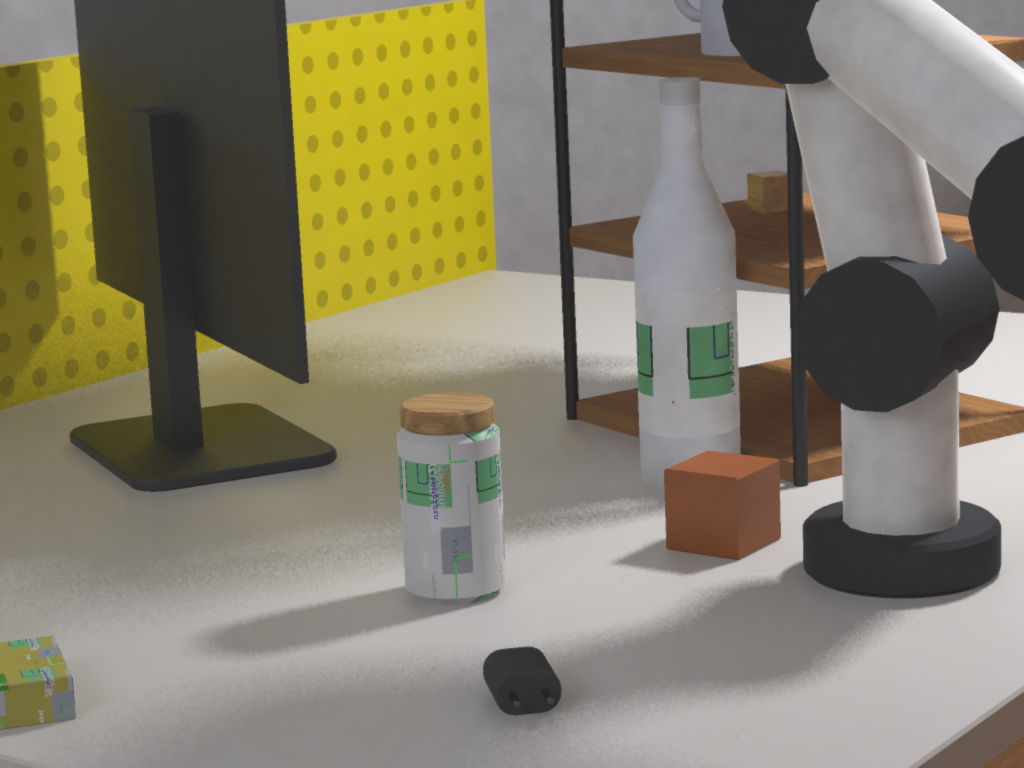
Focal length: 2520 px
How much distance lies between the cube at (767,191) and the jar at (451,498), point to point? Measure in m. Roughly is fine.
Approx. 0.6 m.

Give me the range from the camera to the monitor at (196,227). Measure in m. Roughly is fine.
Approx. 2.0 m.

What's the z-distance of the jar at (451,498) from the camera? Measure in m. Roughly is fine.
Approx. 1.6 m.

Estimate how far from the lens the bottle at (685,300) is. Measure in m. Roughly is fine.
Approx. 1.8 m.

